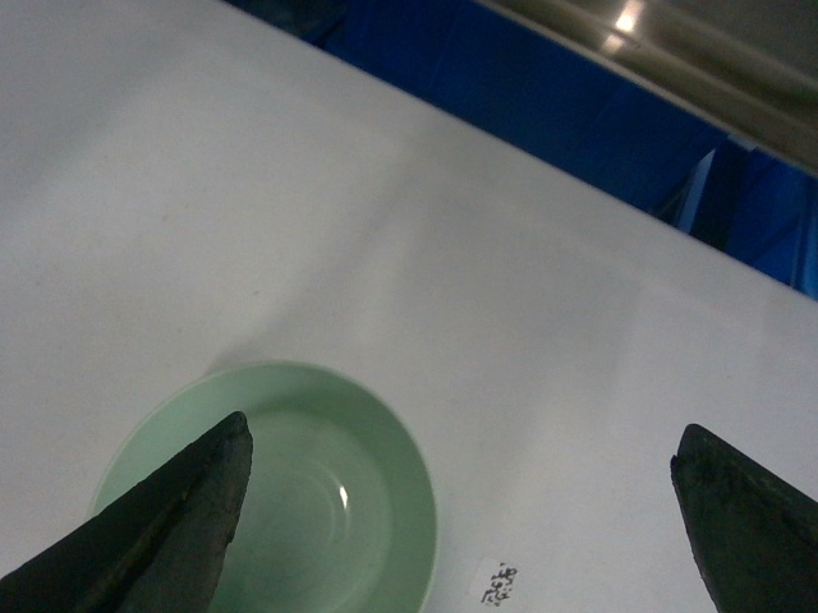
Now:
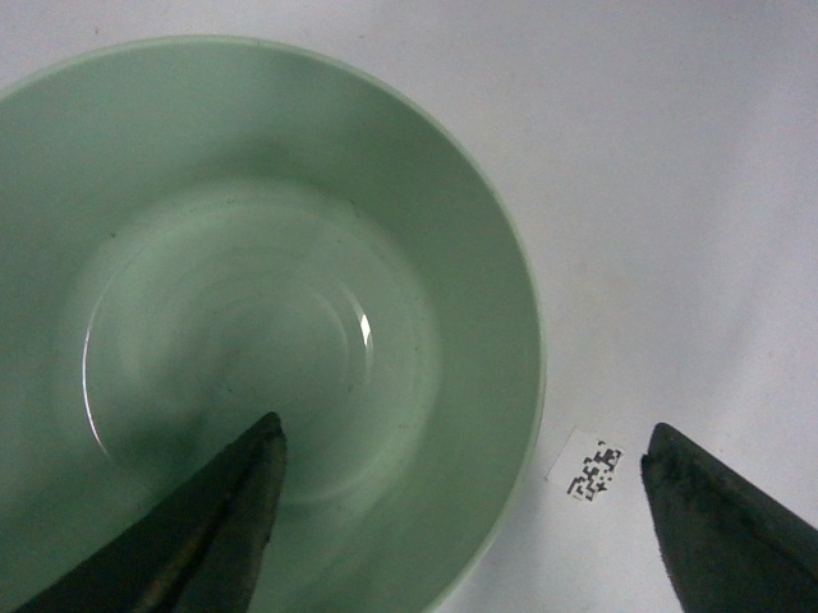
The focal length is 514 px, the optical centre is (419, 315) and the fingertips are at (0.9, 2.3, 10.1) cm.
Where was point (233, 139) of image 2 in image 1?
[265, 397]
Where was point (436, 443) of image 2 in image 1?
[390, 574]
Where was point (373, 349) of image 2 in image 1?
[350, 514]
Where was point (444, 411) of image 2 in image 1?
[394, 553]
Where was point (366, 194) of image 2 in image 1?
[343, 419]
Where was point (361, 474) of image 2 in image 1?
[344, 599]
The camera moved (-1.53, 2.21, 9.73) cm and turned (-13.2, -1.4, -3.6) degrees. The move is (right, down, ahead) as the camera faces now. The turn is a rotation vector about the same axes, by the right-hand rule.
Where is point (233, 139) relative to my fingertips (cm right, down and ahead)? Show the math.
Match in image 1: (265, 397)
Lens distortion: small
With the camera's turn undone = (265, 397) rotated by (13.2, 1.4, 3.6) degrees = (279, 268)
Disparity in y = 268 − 139 = 129 px
Pixels from centre = 268 − 315 = -47 px
Depth = (focal length × move down − pixels from centre × move ahead) ÷ disparity = (514 × 2.21 − (-47) × 9.73) ÷ 129 = (1135.94 − (-457.31)) ÷ 129 = 1593.25 ÷ 129 = 12.4 cm
Right of the camera = (x − centre x) × depth ÷ focal length = (233 − 419) × 12.4 ÷ 514 = -4.5 cm
Down from the camera = (y − centre y) × depth ÷ focal length = (139 − 315) × 12.4 ÷ 514 = -4.2 cm
Offset = (right, down, depth) − fingertips = (-4.5, -4.2, 12.4) − (0.9, 2.3, 10.1) = (-5.4, -6.5, 2.3) cm
Would closing now pinch that exact spot? no
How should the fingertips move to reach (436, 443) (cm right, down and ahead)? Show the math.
Match in image 1: (390, 574)
Lens distortion: small
With the camera's turn undone = (390, 574) rotated by (13.2, 1.4, 3.6) degrees = (393, 437)
Disparity in x = 393 − 436 = -43 px
Pixels from centre = 393 − 419 = -26 px
Depth = (focal length × move right − pixels from centre × move ahead) ÷ disparity = (514 × (-1.53) − (-26) × 9.73) ÷ (-43) = (-786.42 − (-252.98)) ÷ (-43) = -533.44 ÷ (-43) = 12.4 cm
Right of the camera = (x − centre x) × depth ÷ focal length = (436 − 419) × 12.4 ÷ 514 = 0.4 cm
Down from the camera = (y − centre y) × depth ÷ focal length = (443 − 315) × 12.4 ÷ 514 = 3.1 cm
Offset = (right, down, depth) − fingertips = (0.4, 3.1, 12.4) − (0.9, 2.3, 10.1) = (-0.5, 0.8, 2.3) cm
Would closing now pinch that exact spot? no
